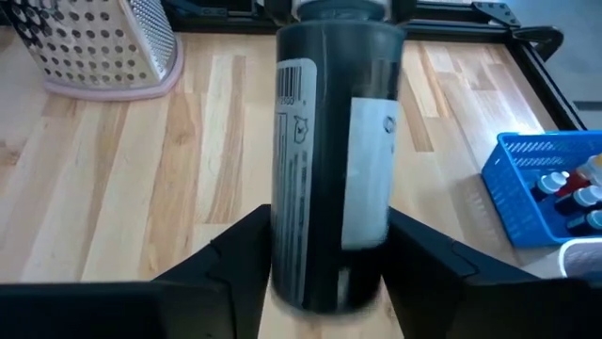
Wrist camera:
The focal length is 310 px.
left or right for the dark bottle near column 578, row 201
Right.
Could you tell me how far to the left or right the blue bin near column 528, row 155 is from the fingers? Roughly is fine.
Right by 24 cm.
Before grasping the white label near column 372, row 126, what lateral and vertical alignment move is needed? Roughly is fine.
Right by 1 cm and up by 4 cm.
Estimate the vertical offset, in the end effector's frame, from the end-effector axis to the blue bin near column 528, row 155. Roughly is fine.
Down by 5 cm.
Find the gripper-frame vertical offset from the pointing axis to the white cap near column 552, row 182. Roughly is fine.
Down by 6 cm.
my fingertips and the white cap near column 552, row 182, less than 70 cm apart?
Yes.
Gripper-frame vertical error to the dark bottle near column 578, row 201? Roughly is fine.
Down by 8 cm.
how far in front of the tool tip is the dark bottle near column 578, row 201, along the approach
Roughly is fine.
Roughly 18 cm.
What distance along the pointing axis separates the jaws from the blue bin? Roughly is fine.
Roughly 22 cm.
